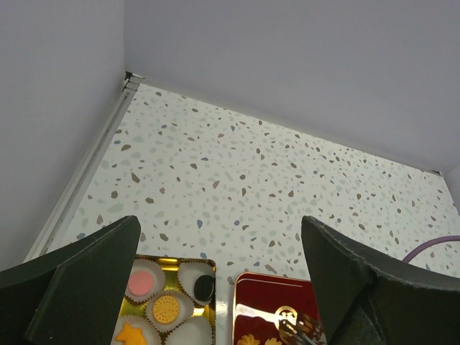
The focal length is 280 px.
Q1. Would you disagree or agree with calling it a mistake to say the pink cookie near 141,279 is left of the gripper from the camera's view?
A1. disagree

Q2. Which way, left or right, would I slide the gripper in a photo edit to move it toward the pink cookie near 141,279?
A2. left

